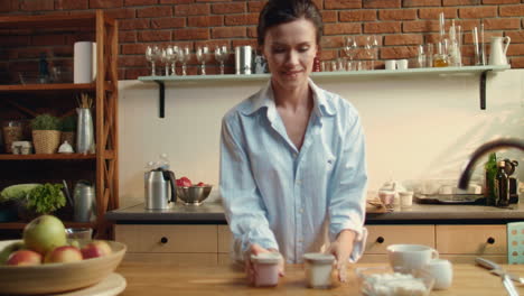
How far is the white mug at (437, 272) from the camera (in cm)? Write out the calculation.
Edges: (439, 258), (439, 289)
Physical size: about 7.2 cm
Apparent size = 289 - 258 = 31 px
Focal length: about 520 px
Distance = focal length * physical size / apparent size = 520 * 7.2 / 31 = 120.8 cm
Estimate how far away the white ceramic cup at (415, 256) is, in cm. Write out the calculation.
Edges: (387, 256), (438, 256)
Physical size: about 11.9 cm
Apparent size = 438 - 387 = 51 px
Distance = focal length * physical size / apparent size = 520 * 11.9 / 51 = 121.3 cm
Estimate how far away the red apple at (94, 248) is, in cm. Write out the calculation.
Edges: (81, 252), (110, 246)
Physical size: about 6.5 cm
Apparent size = sqrt((110 - 81)^2 + (252 - 246)^2) = 30 px
Distance = focal length * physical size / apparent size = 520 * 6.5 / 30 = 112.7 cm
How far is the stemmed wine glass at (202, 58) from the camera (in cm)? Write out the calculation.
Edges: (201, 46), (205, 74)
Physical size: about 18.1 cm
Apparent size = sqrt((205 - 201)^2 + (74 - 46)^2) = 28 px
Distance = focal length * physical size / apparent size = 520 * 18.1 / 28 = 336.1 cm
